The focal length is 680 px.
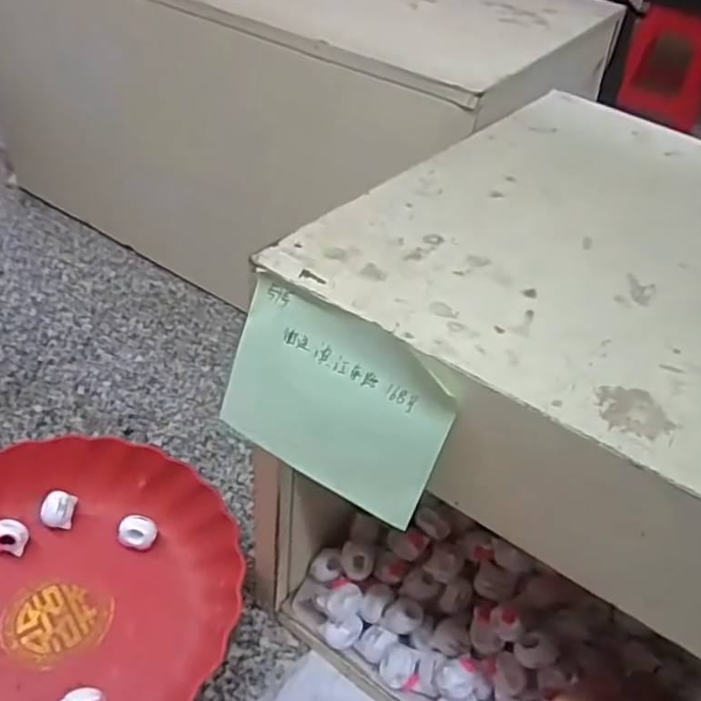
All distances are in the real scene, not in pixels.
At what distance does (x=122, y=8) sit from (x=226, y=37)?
11.7 centimetres

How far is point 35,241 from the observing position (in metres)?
0.811

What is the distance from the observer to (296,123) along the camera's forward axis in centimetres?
58.9

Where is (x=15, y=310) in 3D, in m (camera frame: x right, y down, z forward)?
(-0.345, -0.039, 0.707)

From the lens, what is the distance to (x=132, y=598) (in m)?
0.457

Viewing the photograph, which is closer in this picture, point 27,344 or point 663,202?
point 663,202

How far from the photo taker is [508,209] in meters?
0.332

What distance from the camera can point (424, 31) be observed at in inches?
21.34

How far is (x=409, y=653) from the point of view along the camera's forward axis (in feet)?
1.327

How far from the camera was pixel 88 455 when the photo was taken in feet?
1.681

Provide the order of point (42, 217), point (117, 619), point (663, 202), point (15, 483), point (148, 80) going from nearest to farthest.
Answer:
point (663, 202)
point (117, 619)
point (15, 483)
point (148, 80)
point (42, 217)

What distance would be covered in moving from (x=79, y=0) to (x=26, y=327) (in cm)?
30.6

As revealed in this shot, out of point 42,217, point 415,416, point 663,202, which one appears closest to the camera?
point 415,416

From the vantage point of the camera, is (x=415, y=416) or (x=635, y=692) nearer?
(x=415, y=416)

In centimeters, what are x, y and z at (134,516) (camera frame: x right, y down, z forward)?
(-15.7, 12.2, 48.7)

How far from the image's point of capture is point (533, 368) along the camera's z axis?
241 millimetres

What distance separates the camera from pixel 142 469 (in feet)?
1.683

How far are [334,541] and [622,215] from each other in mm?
261

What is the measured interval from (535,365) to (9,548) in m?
0.406

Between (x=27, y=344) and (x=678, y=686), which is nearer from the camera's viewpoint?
(x=678, y=686)

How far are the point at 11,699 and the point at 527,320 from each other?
1.255 feet

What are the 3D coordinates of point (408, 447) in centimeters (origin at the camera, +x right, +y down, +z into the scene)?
(2.3, 3.8, 26.1)

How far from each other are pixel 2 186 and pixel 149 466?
1.906ft
